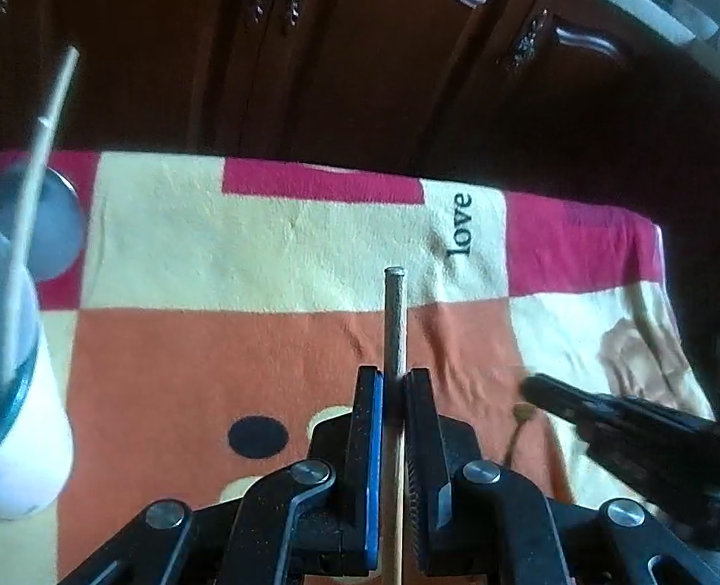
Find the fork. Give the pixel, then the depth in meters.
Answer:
(522, 421), 0.331 meters

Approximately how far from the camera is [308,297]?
334mm

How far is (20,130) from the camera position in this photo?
1.894 feet

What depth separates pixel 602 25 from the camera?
65.1cm

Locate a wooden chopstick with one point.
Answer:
[394, 322]

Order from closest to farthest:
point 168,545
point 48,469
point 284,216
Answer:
point 168,545
point 48,469
point 284,216

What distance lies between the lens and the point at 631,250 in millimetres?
460

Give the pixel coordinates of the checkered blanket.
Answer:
(283, 245)

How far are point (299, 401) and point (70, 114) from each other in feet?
2.030

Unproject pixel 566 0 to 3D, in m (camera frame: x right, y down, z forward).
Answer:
(0.333, -0.478, 0.607)

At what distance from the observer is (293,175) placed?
1.101 ft

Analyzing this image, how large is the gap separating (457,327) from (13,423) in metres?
0.310

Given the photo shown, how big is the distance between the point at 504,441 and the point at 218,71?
615 mm

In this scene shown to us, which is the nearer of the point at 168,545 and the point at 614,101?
the point at 168,545

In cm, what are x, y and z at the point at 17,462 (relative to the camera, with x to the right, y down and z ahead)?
(-13.2, 6.6, 13.7)

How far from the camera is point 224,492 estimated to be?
0.772ft

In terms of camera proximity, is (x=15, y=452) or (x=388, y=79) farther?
(x=388, y=79)

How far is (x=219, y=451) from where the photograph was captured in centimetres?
25.0

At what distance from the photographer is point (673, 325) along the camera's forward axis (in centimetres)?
45.7

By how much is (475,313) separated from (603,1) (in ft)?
2.129
